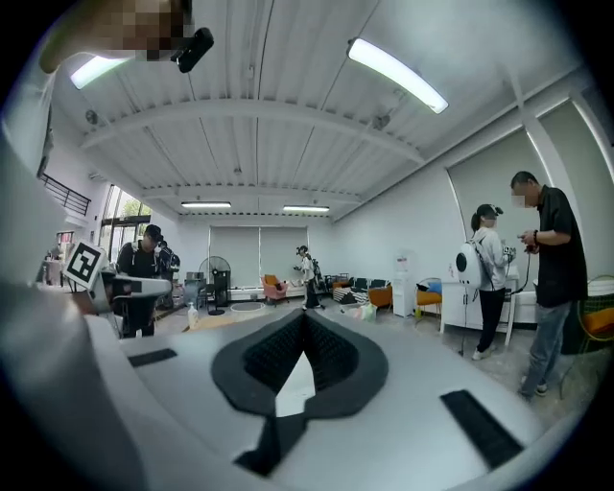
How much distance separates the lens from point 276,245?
492.7 centimetres

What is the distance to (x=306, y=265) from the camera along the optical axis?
3603mm

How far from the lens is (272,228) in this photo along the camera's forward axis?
4986 mm

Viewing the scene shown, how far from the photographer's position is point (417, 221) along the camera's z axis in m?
2.368

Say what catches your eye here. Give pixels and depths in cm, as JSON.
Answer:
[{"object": "bottle", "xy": [193, 315], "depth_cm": 128.9}]

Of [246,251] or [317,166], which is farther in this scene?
[246,251]

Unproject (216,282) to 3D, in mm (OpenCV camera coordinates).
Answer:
(-2586, 1218, 3691)

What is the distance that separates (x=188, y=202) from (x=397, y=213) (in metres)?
4.686

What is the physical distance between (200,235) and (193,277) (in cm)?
139.2

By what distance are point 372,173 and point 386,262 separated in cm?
201.2

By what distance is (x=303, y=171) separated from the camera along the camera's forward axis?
2601 mm

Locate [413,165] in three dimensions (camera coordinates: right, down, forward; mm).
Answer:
(1965, -1379, 2131)

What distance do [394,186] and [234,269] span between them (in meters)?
5.075

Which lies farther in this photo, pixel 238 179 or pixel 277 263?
pixel 277 263

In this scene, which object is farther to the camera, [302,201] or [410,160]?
[302,201]

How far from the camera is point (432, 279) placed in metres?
1.981

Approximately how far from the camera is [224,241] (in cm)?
445.1

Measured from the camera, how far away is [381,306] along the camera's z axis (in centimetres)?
265.9
